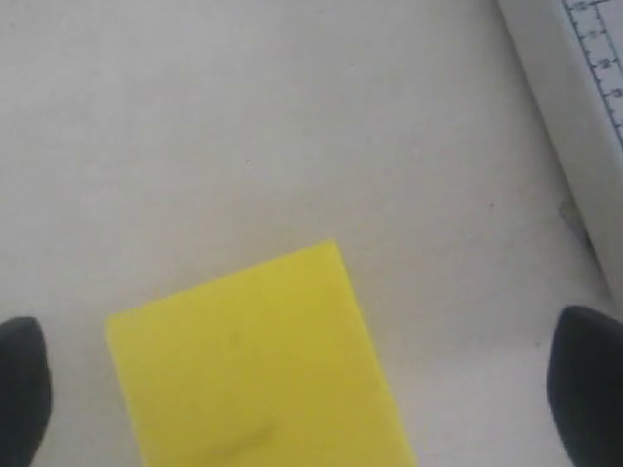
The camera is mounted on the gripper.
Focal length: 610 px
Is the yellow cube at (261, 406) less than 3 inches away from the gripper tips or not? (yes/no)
yes
